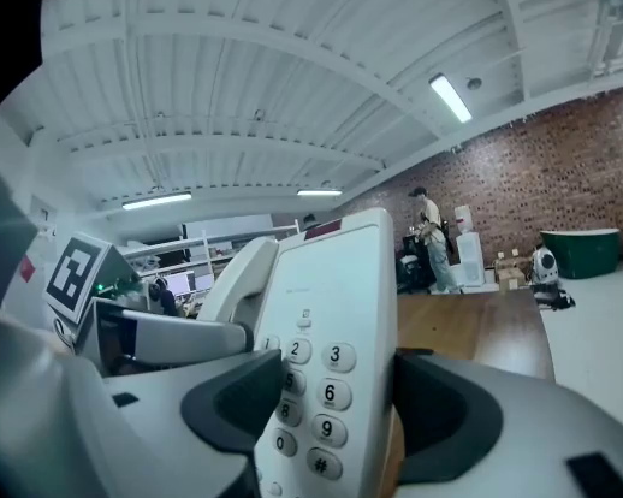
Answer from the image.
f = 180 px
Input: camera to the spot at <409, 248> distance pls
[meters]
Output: About 3.102 m.
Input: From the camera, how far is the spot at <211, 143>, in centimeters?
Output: 205.5 cm, roughly.
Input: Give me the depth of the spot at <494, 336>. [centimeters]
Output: Roughly 24.0 cm.
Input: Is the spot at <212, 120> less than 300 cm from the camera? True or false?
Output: True
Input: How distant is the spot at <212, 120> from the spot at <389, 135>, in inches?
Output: 105.3 in or so.
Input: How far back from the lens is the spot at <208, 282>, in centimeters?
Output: Roughly 253.8 cm.
